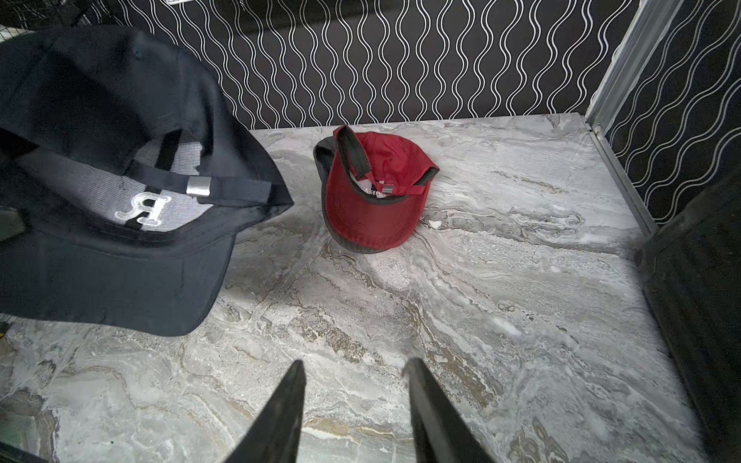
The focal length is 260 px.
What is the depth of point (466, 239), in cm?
43.2
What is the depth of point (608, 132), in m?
0.509
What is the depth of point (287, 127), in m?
0.783
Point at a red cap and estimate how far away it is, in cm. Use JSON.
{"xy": [382, 172], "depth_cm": 52.0}
